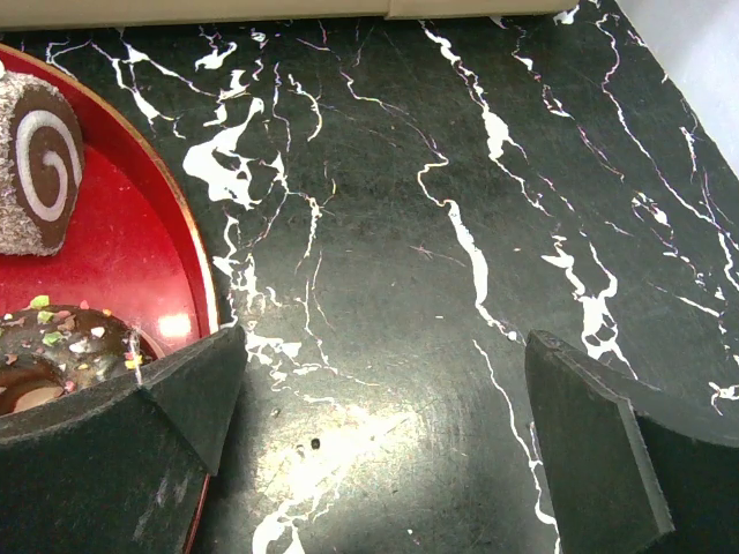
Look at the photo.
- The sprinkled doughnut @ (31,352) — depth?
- 14.4 centimetres
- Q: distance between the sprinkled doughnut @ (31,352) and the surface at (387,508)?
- 11.5 centimetres
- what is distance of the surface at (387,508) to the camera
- 16.3 centimetres
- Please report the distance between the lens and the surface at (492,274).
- 20.2 centimetres
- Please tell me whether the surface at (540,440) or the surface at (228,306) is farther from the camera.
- the surface at (228,306)
